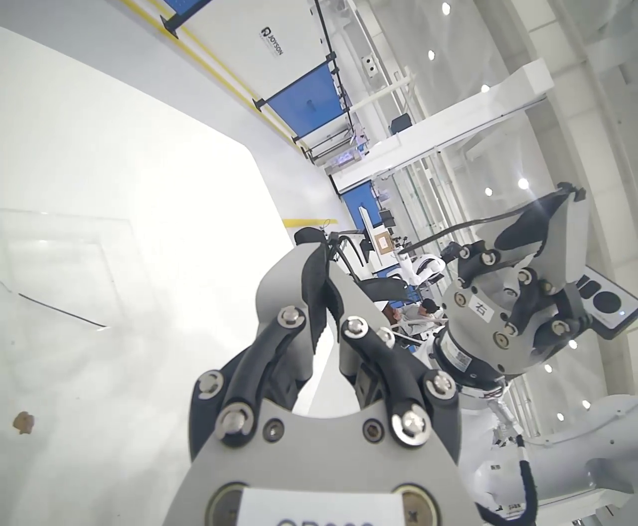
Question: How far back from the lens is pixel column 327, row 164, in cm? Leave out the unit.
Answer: 488

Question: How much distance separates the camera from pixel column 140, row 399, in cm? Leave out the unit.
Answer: 20

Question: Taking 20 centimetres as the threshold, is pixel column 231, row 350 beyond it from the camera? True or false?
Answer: true

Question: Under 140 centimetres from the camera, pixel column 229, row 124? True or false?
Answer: false

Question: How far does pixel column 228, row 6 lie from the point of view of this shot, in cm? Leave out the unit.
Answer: 168

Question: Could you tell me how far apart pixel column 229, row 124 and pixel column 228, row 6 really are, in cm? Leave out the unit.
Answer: 85

